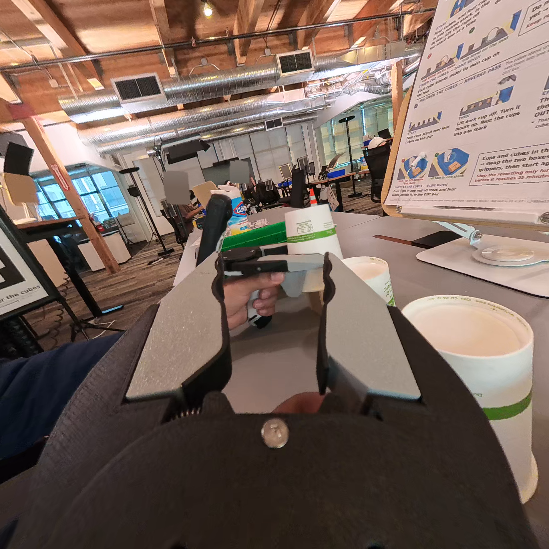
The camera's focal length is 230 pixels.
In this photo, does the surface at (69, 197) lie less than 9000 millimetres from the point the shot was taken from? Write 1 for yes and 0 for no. 1
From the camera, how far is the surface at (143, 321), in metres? About 0.083 metres from the camera.
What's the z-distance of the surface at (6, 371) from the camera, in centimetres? I'd say 31.1 centimetres.
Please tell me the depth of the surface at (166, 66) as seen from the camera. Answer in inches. The camera is 146.3 inches from the surface at (166, 66).
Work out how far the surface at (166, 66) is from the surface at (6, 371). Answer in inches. Approximately 199.4 inches.
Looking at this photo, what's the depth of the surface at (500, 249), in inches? I'd say 15.6 inches.
